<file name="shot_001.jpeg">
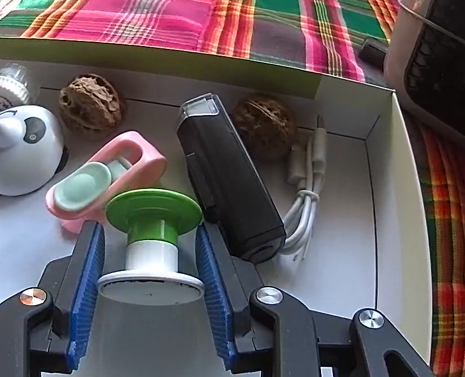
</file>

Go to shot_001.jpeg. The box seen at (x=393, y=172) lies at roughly 13.8 cm from the camera.
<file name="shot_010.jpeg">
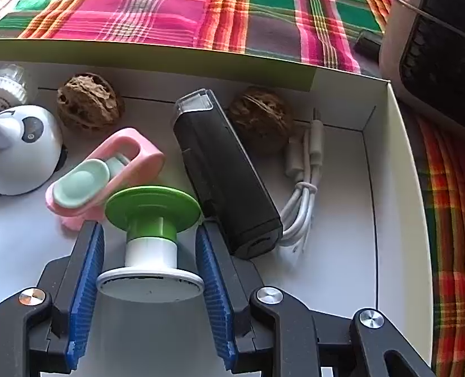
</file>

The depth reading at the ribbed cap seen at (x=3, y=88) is 13.0 cm.
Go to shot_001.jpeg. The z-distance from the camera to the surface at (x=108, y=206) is 10.7 cm.
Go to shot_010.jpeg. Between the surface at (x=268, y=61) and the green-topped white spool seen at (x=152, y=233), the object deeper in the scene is the surface at (x=268, y=61).
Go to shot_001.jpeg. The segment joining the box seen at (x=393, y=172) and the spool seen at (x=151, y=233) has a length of 10.2 cm.
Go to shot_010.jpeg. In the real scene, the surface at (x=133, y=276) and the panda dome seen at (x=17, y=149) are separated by 7.9 cm, point to point.
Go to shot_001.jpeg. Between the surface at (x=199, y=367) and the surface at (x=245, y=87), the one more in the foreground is the surface at (x=199, y=367).
